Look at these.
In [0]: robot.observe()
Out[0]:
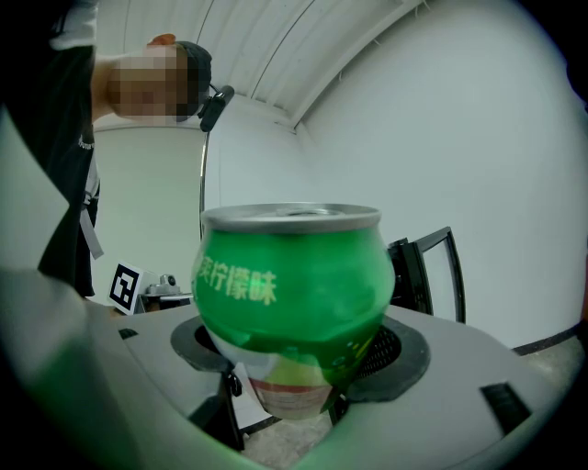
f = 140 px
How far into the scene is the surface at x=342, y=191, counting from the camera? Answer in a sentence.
It's roughly 127.1 cm from the lens.
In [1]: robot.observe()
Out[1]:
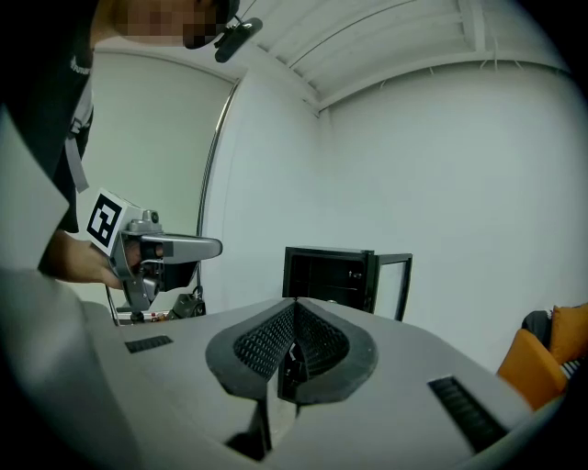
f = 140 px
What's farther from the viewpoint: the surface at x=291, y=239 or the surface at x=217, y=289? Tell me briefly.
The surface at x=291, y=239.
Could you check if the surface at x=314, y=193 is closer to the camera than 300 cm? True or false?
True
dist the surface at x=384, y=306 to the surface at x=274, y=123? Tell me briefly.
155.2 cm
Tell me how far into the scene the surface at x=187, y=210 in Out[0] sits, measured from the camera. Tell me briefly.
88.2 cm or so.
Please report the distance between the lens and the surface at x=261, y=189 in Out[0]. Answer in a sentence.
It's roughly 105.0 cm from the lens.
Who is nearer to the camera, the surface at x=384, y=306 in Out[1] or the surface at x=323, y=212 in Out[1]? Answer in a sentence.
The surface at x=384, y=306 in Out[1] is in front.
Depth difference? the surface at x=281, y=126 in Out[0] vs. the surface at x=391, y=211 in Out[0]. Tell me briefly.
Roughly 54.3 cm.
